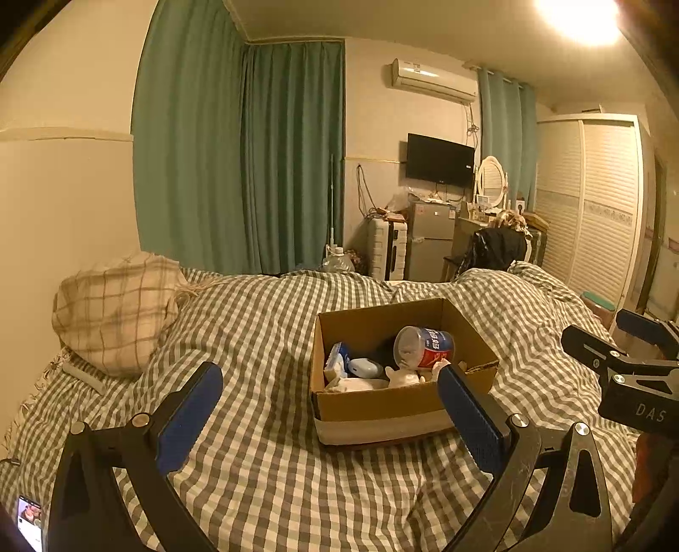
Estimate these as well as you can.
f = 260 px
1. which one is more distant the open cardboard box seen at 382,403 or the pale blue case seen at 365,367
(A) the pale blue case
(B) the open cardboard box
A
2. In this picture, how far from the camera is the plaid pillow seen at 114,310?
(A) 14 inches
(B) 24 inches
A
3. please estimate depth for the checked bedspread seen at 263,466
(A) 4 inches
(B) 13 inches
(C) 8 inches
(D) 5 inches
C
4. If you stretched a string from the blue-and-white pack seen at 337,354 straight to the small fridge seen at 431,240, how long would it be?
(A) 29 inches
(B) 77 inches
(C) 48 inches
B
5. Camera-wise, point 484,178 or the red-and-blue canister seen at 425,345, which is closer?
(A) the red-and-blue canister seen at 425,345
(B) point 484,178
A
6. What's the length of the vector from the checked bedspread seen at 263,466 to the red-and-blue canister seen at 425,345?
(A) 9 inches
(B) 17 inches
A
